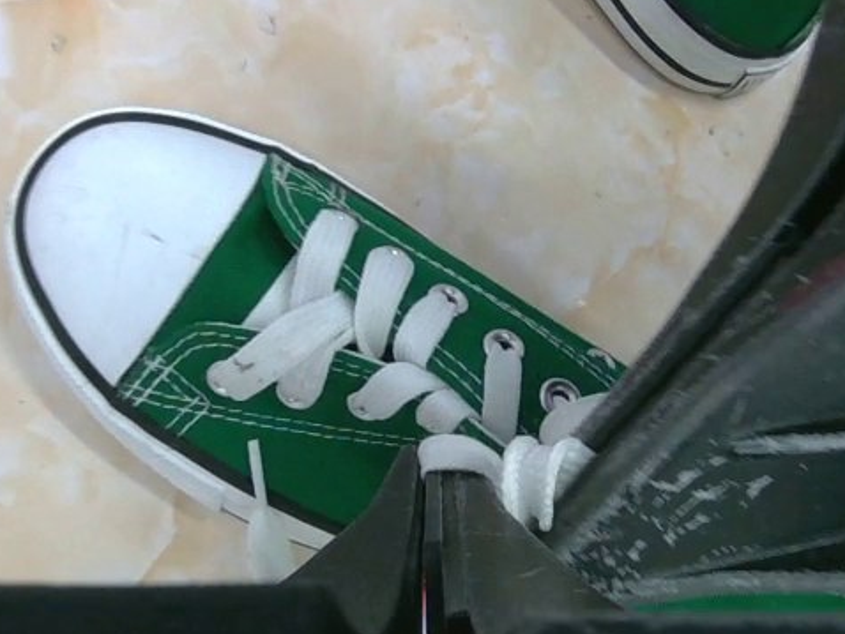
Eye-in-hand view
(1) In the wrist camera's frame, what's the left/right, up/down and forward/back translation from the shoe at (246, 308) to the white toe cap at (142, 186)? Report lengths in mm.
Solution: left by 26, up by 30, forward by 2
(2) Does the white toe cap at (142, 186) measure over 20 mm across? Reply YES or NO.
Solution: YES.
